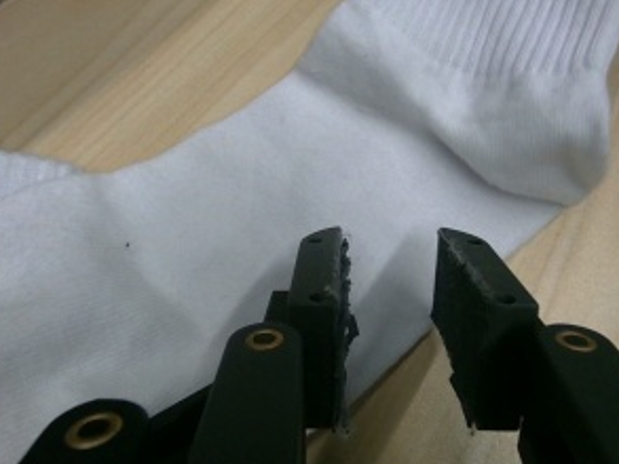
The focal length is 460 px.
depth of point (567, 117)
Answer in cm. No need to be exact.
about 9 cm
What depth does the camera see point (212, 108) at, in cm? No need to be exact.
about 14 cm
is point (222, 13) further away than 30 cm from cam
no
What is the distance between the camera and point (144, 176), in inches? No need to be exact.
about 5 in
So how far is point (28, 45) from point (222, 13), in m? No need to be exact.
about 0.06 m
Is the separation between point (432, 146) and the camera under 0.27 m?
yes
